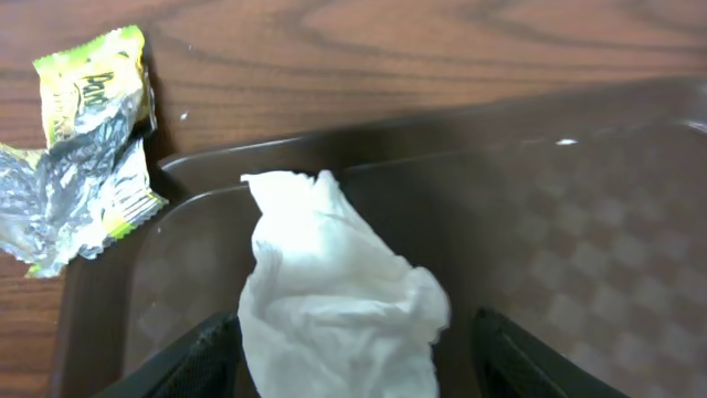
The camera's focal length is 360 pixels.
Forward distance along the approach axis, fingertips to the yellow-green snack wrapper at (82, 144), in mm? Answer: It's 70 millimetres.
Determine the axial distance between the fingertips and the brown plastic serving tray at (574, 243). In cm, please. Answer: It's 5.4 centimetres.
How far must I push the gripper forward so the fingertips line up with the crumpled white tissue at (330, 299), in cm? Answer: 2.0 centimetres.
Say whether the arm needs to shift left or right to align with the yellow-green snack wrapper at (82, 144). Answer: Looks like left.
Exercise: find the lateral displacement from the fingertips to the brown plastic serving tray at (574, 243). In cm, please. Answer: 9.2 centimetres right to line up with the brown plastic serving tray at (574, 243).
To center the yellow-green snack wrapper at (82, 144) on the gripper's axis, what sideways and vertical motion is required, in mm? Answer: The alignment correction needed for the yellow-green snack wrapper at (82, 144) in the end effector's frame is 112 millimetres left and 28 millimetres up.
